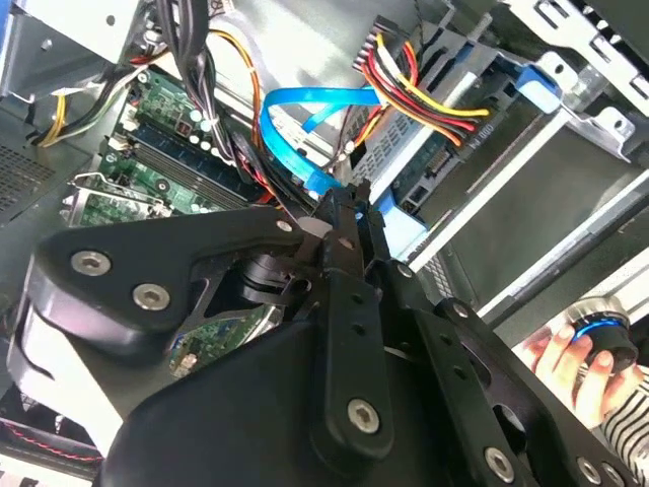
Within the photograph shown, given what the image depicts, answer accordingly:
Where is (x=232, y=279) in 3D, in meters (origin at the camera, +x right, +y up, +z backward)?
(-0.024, -0.010, -0.106)

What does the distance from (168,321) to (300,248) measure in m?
0.053

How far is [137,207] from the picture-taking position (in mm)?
336

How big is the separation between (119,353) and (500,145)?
0.528 ft

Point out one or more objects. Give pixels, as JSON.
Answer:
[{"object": "blue flat cable", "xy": [320, 116]}]

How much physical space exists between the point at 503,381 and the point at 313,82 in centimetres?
25.6

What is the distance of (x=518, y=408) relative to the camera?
0.312 ft

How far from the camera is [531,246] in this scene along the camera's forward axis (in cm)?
22.4

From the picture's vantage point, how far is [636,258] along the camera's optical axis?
38.7 centimetres

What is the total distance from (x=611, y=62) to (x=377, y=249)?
10.2 cm

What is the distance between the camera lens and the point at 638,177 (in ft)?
0.527

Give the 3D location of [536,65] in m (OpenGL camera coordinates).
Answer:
(0.078, 0.064, -0.145)

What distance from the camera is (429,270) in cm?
25.4

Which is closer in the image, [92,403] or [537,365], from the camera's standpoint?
[92,403]

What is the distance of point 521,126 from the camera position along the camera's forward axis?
0.164m

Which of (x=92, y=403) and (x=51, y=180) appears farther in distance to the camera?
(x=51, y=180)

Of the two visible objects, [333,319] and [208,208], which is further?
[208,208]

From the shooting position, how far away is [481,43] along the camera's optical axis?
0.174 meters
